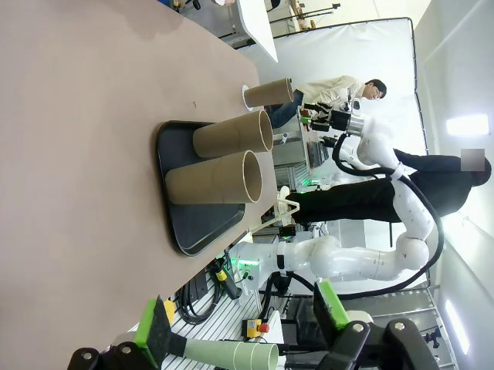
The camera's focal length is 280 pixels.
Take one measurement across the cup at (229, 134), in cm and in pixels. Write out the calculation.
Physical span ≈ 16.3 cm
Edges: (193, 138), (271, 130)
Span in the image = √((271 − 193)² + (138 − 130)²) = 78 px
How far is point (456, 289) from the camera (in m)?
2.608
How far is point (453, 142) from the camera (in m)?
2.456
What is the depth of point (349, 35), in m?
2.497
